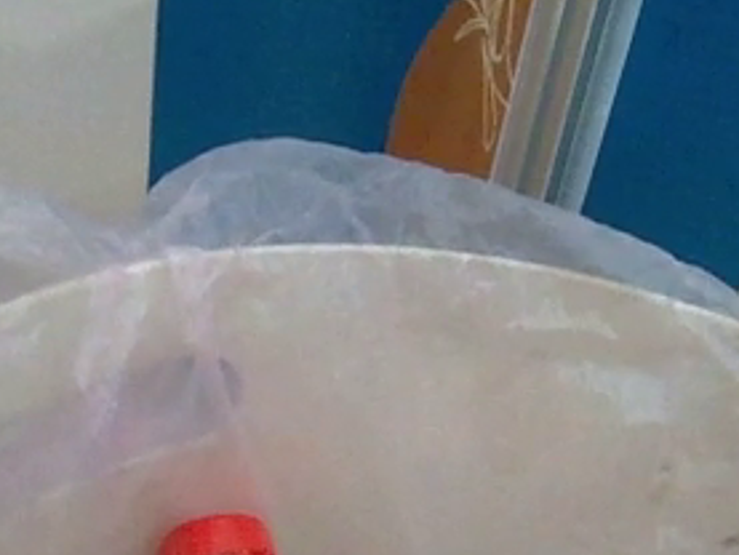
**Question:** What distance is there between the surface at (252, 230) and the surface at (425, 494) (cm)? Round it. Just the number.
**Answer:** 9

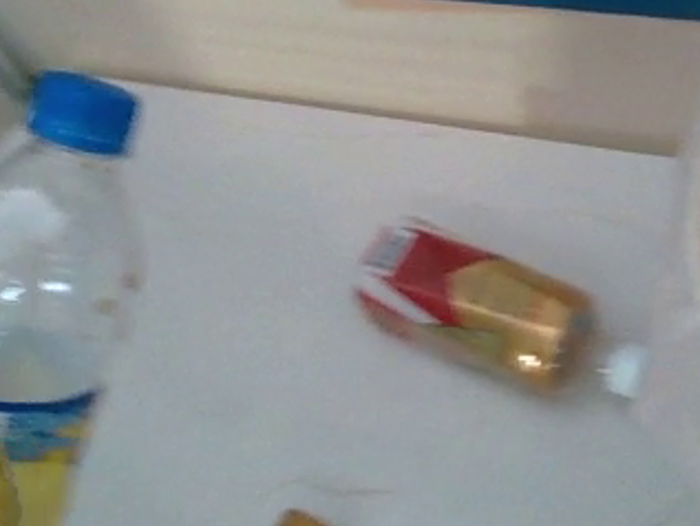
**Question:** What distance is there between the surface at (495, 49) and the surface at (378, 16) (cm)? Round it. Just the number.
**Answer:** 9

